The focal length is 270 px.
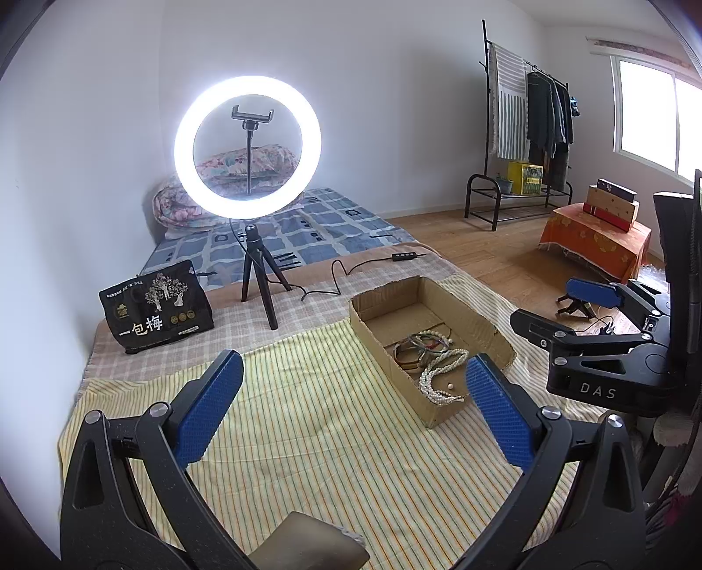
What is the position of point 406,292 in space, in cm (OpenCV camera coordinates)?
(10.8, 3.1, 52.7)

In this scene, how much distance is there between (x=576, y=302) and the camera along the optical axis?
884 mm

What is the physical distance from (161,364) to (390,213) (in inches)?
73.83

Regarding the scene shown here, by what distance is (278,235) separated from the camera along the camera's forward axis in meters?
0.985

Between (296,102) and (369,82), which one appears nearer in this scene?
(296,102)

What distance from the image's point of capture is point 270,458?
0.278 meters

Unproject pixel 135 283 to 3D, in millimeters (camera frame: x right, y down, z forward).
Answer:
(-427, 13, 408)

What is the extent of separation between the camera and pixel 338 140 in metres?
1.623

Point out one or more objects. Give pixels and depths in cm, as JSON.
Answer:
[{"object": "shallow cardboard box", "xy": [377, 303], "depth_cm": 50.6}]

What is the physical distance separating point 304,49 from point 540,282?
76.77 inches

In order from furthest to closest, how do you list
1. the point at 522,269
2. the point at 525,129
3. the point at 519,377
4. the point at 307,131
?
the point at 525,129 → the point at 522,269 → the point at 307,131 → the point at 519,377

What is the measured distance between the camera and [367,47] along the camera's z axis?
1336 mm

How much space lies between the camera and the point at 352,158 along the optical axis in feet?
5.639

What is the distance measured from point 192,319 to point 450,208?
7.269 ft

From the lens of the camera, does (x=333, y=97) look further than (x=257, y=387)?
Yes

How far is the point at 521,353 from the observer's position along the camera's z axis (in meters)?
0.405

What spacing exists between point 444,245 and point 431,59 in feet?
4.823

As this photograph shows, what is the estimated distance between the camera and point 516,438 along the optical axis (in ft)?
0.199
